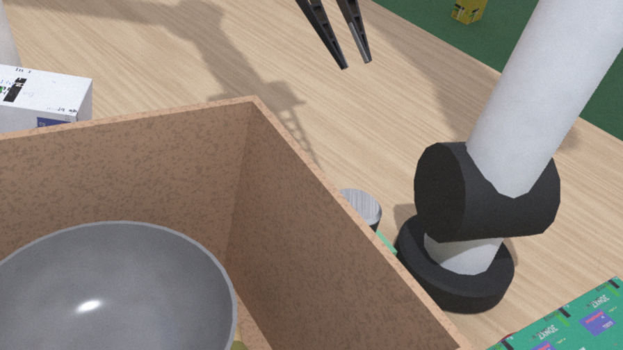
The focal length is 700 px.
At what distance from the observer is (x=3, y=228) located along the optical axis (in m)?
0.552

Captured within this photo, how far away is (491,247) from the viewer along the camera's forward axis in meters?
0.744

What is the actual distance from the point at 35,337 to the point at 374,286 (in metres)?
0.238

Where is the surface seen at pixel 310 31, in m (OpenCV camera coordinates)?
(-0.002, -0.253, 1.224)

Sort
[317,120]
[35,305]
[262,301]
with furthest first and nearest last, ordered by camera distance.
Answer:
1. [317,120]
2. [262,301]
3. [35,305]

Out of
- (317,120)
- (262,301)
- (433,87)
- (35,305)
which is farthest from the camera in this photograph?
(433,87)

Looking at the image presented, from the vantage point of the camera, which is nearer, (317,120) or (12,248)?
(12,248)

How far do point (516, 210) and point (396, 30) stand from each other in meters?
0.677

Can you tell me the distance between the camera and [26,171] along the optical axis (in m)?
0.530

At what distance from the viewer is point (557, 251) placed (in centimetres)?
88.2

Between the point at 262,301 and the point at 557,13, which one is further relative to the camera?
the point at 262,301

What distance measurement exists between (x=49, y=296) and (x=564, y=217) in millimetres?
696

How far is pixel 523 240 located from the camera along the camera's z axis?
885mm

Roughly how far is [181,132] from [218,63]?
50.9 centimetres

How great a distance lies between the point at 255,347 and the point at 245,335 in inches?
0.66

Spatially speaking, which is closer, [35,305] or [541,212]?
[35,305]

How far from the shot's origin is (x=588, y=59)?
57.5cm

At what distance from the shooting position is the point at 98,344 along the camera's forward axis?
48.5 centimetres

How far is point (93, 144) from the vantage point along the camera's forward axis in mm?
547

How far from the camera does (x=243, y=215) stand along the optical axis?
2.197 ft

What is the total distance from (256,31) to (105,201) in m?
0.655

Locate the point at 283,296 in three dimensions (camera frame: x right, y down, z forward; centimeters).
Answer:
(-2.6, 11.1, 63.0)

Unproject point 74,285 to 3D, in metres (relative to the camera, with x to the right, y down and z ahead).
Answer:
(-0.171, 0.079, 0.501)
